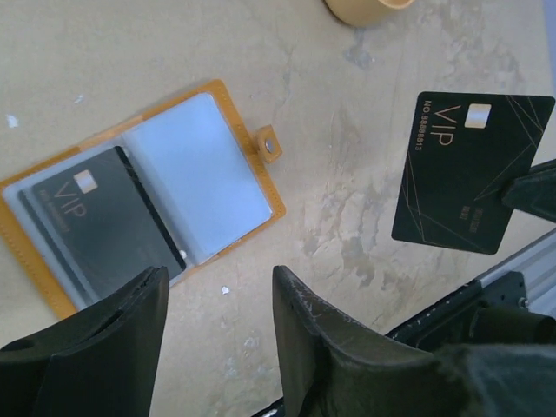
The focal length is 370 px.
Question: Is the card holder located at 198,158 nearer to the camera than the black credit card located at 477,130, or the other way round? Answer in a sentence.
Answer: Checking the black credit card located at 477,130 against the card holder located at 198,158, the one with less depth is the black credit card.

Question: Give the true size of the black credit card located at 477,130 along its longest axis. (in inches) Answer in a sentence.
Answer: From one end to the other, the black credit card located at 477,130 is roughly 3 inches.

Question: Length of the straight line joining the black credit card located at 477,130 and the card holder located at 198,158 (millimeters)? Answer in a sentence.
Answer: Measured in 3D, the distance from the black credit card located at 477,130 to the card holder located at 198,158 is 150 millimeters.

